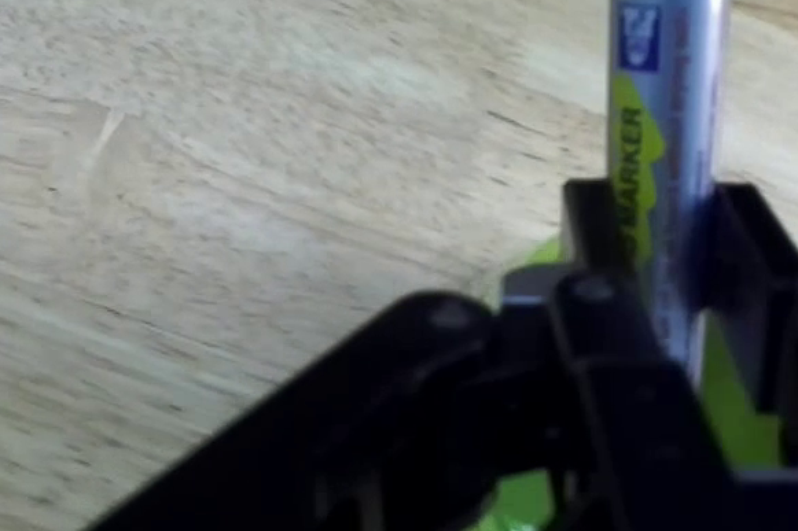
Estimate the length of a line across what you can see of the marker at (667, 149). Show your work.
Physical size ≈ 1.7 cm
Edges: (607, 147), (712, 152)
Size in pixels = √((712 - 607)² + (152 - 147)²) = 105 px
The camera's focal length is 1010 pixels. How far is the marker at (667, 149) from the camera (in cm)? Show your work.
Distance = focal length × physical size / size in pixels = 1010 × 1.7 / 105 = 16.4 cm
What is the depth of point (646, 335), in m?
0.119
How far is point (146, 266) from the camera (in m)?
0.273
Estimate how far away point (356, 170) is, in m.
0.290
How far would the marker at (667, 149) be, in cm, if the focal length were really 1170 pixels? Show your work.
Distance = focal length × physical size / size in pixels = 1170 × 1.7 / 105 = 18.9 cm
